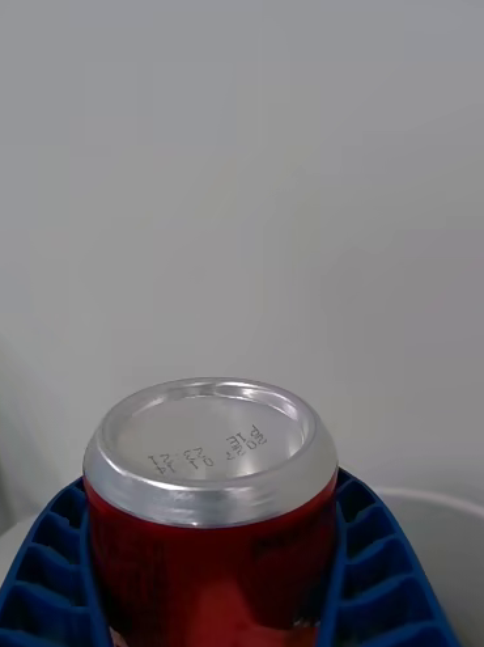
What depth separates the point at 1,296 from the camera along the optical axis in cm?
53.5

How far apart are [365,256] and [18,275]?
0.369 meters

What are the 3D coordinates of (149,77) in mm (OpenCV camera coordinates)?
(-58, -154, 315)

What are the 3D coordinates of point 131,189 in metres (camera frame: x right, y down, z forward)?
(-0.079, -0.096, 0.361)

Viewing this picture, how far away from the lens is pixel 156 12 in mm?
293

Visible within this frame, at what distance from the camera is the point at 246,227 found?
311 mm

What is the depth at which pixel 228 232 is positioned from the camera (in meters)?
0.321

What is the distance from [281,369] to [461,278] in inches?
5.18

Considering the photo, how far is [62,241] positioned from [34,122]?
98 millimetres

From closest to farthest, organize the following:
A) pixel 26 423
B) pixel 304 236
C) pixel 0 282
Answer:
pixel 304 236, pixel 0 282, pixel 26 423

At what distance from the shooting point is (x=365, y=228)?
261 millimetres

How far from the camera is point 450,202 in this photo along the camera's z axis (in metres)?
0.232

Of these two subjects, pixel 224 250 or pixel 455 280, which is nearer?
pixel 455 280

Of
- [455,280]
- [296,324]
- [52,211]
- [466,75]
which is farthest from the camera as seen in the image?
[52,211]

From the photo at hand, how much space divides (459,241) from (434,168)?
0.035 metres

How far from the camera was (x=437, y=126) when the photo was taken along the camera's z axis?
0.740 ft

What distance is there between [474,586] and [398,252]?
0.585 feet

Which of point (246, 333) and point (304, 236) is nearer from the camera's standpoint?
point (304, 236)

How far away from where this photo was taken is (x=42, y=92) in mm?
377

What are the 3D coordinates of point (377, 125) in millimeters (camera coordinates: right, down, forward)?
(63, -93, 242)

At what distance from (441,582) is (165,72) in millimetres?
334

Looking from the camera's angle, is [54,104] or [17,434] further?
[17,434]

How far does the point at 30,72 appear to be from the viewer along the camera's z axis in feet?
1.234
